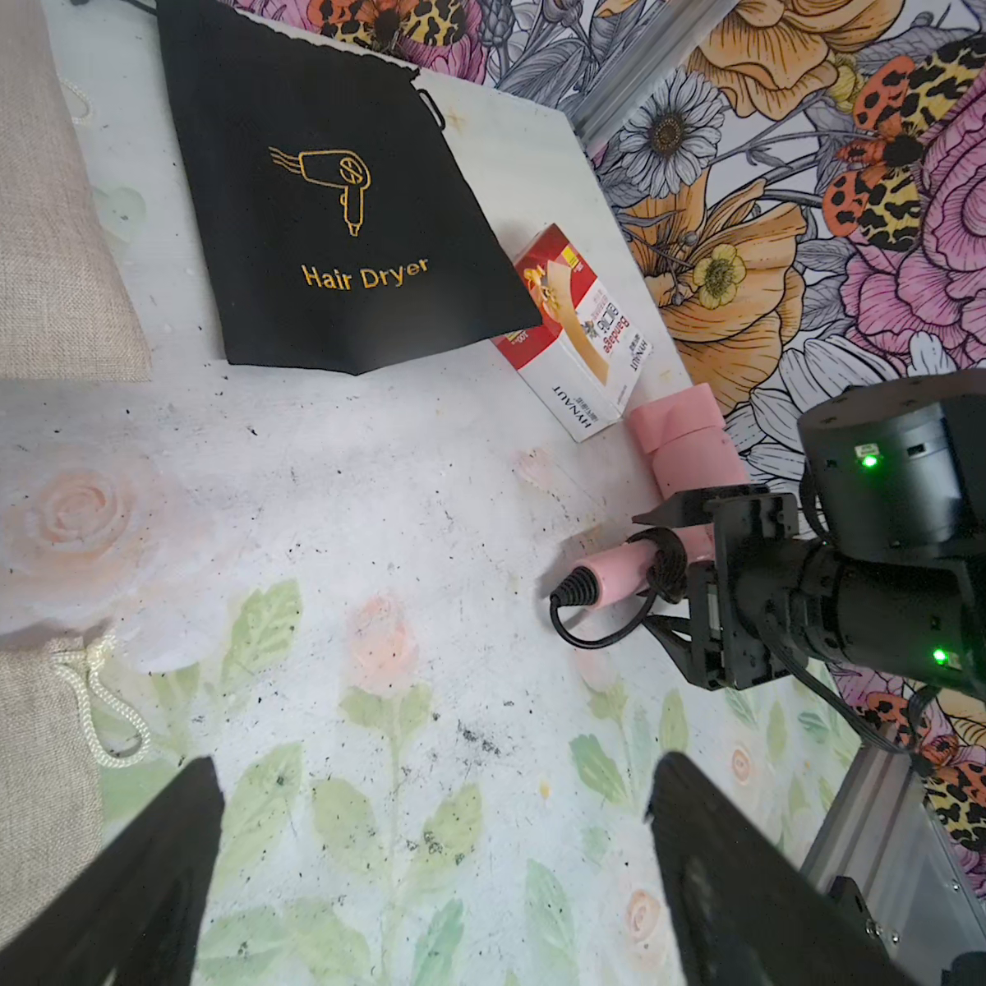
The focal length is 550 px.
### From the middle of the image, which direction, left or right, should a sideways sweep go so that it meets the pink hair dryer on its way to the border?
right

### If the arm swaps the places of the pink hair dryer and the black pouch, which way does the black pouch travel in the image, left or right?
right

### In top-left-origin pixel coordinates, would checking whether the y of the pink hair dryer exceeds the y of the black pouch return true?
yes

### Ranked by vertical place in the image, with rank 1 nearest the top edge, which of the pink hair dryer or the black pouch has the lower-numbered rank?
the black pouch

